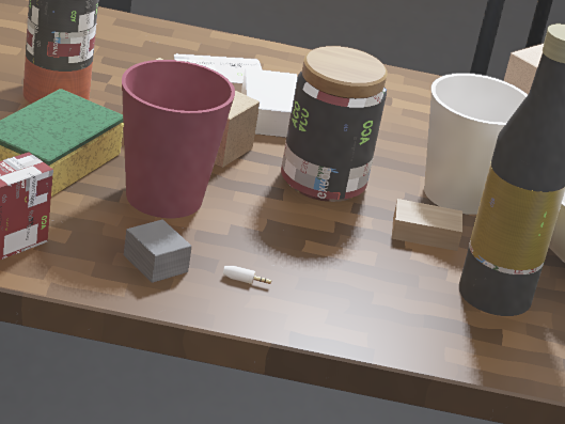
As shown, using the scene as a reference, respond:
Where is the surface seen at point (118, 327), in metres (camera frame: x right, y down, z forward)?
(-0.120, 0.084, 1.028)

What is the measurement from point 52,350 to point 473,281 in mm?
993

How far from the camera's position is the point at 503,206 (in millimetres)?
1048

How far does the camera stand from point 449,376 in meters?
1.017

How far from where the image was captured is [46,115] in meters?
1.173

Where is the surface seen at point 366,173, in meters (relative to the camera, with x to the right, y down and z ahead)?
(0.073, -0.033, 1.202)

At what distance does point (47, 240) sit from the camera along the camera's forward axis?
1084 millimetres

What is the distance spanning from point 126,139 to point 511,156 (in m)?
0.307

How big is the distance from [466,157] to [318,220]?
0.136 meters

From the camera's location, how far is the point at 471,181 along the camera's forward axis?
1.195 meters

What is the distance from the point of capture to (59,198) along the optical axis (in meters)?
1.141

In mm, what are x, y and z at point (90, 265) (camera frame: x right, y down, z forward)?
(-146, 40, 1068)

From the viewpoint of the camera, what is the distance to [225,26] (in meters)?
2.959

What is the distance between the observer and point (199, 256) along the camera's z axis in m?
1.100

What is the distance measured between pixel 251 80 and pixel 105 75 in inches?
5.58

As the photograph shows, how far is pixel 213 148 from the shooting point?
111.7 cm
